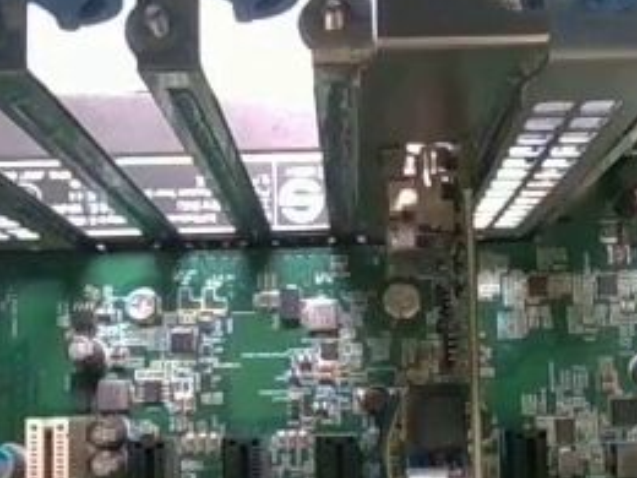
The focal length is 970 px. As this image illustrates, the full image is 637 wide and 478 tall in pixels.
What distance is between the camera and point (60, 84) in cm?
12.4

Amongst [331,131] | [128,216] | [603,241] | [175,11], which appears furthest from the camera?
[603,241]

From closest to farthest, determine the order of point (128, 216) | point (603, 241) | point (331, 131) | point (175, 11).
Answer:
point (175, 11) < point (331, 131) < point (128, 216) < point (603, 241)

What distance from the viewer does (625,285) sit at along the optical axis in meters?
0.22

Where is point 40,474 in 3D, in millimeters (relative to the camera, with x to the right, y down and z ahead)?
(-59, 50, 203)

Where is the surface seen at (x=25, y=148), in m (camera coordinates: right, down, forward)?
(-0.046, -0.014, 0.154)

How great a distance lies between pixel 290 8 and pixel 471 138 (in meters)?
0.04

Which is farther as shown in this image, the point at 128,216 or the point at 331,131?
the point at 128,216

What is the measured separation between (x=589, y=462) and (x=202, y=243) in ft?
0.33

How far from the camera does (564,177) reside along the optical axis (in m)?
0.17

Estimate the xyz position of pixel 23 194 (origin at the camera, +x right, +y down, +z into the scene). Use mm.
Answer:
(-54, -8, 179)

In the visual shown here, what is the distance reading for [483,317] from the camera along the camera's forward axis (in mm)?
218

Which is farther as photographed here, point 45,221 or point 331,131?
point 45,221

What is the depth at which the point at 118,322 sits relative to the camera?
221mm

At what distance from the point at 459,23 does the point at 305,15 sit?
0.02m

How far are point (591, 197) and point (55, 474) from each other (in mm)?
134

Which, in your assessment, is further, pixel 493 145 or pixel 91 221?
pixel 91 221

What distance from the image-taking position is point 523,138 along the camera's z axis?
0.467 ft

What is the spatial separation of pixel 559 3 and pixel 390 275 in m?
0.11

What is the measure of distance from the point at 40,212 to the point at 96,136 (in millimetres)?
53

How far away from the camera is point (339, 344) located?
218mm

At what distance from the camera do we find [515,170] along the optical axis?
0.16m

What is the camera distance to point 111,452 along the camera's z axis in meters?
0.21
